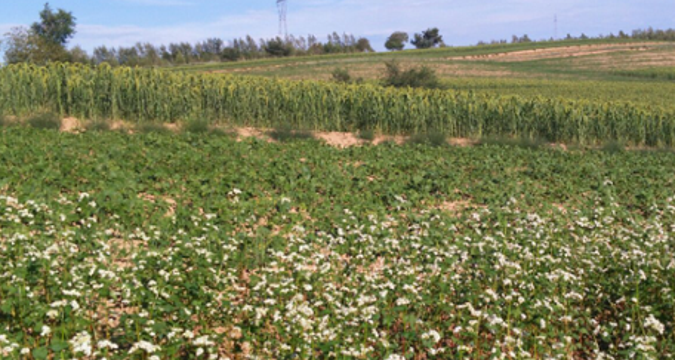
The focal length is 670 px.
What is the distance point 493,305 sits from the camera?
724 cm

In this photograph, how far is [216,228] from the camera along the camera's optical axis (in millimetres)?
8652

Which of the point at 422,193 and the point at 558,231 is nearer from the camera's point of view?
the point at 558,231

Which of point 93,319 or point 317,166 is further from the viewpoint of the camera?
point 317,166

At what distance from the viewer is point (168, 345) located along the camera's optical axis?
18.6 ft

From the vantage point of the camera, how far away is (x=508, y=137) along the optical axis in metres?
24.1

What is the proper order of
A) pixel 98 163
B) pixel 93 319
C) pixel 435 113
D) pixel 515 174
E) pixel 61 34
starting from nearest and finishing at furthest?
pixel 93 319 < pixel 98 163 < pixel 515 174 < pixel 435 113 < pixel 61 34

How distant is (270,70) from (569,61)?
32.0 metres

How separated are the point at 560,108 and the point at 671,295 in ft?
59.6

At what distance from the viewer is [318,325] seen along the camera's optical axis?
6040 millimetres

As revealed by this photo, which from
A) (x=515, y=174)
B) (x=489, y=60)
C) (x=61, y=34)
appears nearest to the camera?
(x=515, y=174)

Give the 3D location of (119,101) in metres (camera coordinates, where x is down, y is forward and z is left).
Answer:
(-2.72, 23.13, 7.57)

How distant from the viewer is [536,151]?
18.8m

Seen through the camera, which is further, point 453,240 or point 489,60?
point 489,60

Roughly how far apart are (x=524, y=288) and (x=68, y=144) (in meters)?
10.6

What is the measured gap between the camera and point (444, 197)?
1259 centimetres

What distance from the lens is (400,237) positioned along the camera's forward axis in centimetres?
925

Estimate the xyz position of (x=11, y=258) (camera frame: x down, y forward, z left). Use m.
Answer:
(0.87, 7.36, 3.62)

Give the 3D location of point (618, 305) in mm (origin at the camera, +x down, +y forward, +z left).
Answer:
(1496, 7971, -3334)

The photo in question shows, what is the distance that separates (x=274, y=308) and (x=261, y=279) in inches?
34.0

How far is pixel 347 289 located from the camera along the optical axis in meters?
6.71

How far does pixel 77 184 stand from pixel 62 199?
138 centimetres

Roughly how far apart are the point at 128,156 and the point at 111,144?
1.40m
